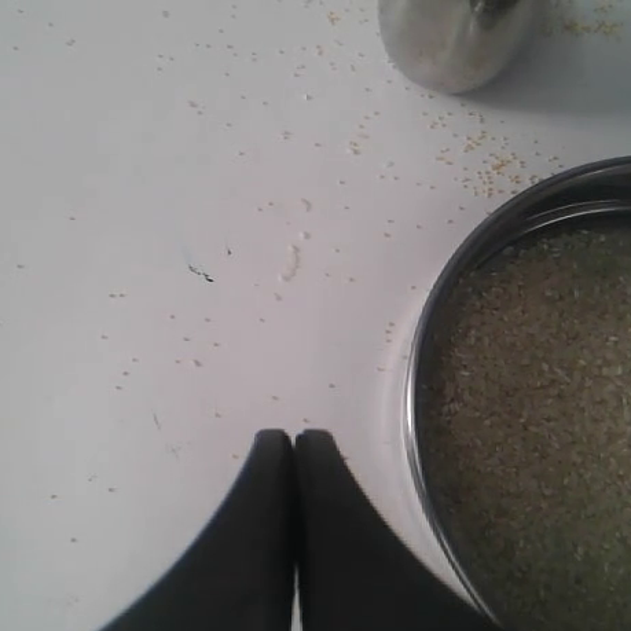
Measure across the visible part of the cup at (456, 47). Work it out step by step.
Real size ~ 6.1 cm
Endpoints: (385, 47), (518, 47)
Size in the image = 518 - 385 = 133 px
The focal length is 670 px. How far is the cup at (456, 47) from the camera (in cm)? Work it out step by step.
Distance = focal length * real size / size in the image = 670 * 6.1 / 133 = 30.7 cm
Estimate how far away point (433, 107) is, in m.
0.341
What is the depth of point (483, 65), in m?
0.314
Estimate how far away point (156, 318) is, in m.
0.314
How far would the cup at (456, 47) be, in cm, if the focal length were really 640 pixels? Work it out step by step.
Distance = focal length * real size / size in the image = 640 * 6.1 / 133 = 29.4 cm
